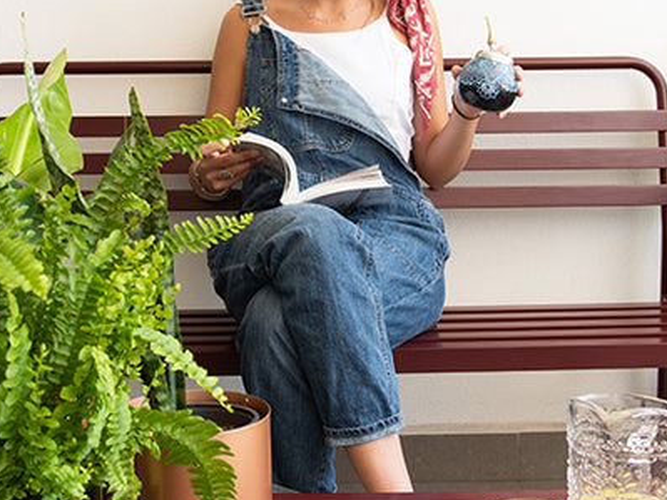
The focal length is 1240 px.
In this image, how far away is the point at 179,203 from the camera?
8.69ft

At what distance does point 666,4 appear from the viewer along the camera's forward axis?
2733mm

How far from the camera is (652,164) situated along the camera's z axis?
2.69 metres

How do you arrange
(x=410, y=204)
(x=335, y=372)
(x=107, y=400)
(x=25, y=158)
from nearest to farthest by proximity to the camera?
(x=107, y=400) → (x=25, y=158) → (x=335, y=372) → (x=410, y=204)

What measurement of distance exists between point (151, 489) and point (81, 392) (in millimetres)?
219

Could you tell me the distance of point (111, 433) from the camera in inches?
40.2

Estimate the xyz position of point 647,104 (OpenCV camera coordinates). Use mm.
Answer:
(710, -330, 2779)

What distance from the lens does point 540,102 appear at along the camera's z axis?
2.77 m

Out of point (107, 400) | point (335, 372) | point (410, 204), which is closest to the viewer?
point (107, 400)

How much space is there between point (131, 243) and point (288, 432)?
114cm

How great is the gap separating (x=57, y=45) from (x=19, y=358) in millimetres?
1862

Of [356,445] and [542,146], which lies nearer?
[356,445]

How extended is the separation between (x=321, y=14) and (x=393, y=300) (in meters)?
0.66

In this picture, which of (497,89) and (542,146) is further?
(542,146)

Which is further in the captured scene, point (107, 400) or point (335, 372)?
point (335, 372)

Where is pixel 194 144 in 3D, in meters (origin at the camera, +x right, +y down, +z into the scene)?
(-0.13, -0.10, 1.12)

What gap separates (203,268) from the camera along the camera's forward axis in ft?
9.09

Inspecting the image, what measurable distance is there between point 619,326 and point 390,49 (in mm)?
729

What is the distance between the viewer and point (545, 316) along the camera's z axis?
254cm

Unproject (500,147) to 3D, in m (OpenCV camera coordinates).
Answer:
(0.37, -0.23, 2.74)

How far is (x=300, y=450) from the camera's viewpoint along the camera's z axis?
7.08 feet

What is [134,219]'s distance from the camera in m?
1.13

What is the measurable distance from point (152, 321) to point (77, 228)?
102 millimetres
